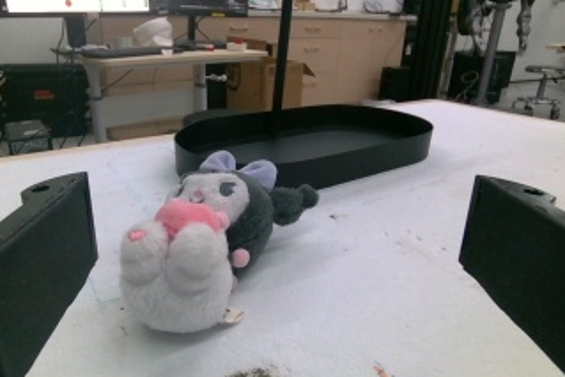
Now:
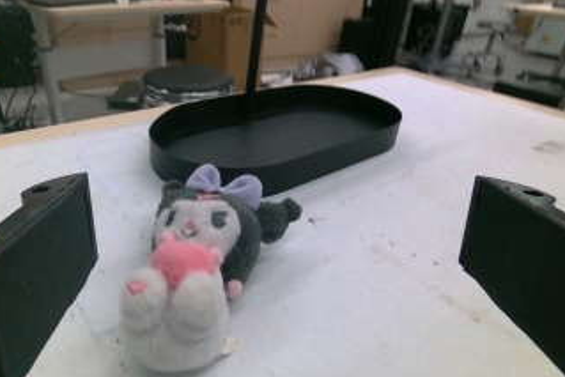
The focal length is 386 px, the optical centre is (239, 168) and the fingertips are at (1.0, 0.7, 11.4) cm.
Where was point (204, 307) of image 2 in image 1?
[200, 251]
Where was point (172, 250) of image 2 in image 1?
[175, 206]
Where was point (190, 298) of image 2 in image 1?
[187, 243]
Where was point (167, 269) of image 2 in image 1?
[168, 222]
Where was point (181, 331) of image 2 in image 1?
[178, 279]
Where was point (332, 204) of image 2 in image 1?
[356, 204]
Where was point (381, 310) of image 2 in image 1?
[404, 295]
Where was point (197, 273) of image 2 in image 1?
[197, 224]
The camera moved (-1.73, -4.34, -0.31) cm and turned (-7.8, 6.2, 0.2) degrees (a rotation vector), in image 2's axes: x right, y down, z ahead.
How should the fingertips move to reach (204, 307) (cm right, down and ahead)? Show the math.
Same point in image 1: (200, 251)
Lens distortion: small
Corrected for the turn = (200, 251) rotated by (7.8, -6.2, -0.2) degrees = (159, 198)
Parallax in y = 198 - 307 = -109 px
Pixels from centre = 198 - 168 = 30 px
Depth = (focal length · move down - pixels from centre · move ahead) / parallax = (386 · (-4.34) - 30 · (-0.31)) / (-109) = (-1675.24 - (-9.3)) / (-109) = -1665.94 / (-109) = 15.3 cm
Right of the camera = (x - centre x) · depth / focal length = (204 - 239) · 15.3 / 386 = -1.4 cm
Down from the camera = (y - centre y) · depth / focal length = (307 - 168) · 15.3 / 386 = 5.5 cm
Offset = (right, down, depth) - fingertips = (-1.4, 5.5, 15.3) - (1.0, 0.7, 11.4) = (-2.4, 4.8, 3.9) cm
Between the fingers? no
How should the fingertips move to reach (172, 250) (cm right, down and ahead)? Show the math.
Same point in image 1: (175, 206)
Lens distortion: small
Corrected for the turn = (175, 206) rotated by (7.8, -6.2, -0.2) degrees = (131, 154)
Parallax in y = 154 - 250 = -96 px
Pixels from centre = 154 - 168 = -14 px
Depth = (focal length · move down - pixels from centre · move ahead) / parallax = (386 · (-4.34) - (-14) · (-0.31)) / (-96) = (-1675.24 - 4.34) / (-96) = -1679.58 / (-96) = 17.5 cm
Right of the camera = (x - centre x) · depth / focal length = (172 - 239) · 17.5 / 386 = -3.0 cm
Down from the camera = (y - centre y) · depth / focal length = (250 - 168) · 17.5 / 386 = 3.7 cm
Offset = (right, down, depth) - fingertips = (-3.0, 3.7, 17.5) - (1.0, 0.7, 11.4) = (-4.0, 3.0, 6.1) cm
Between the fingers? no
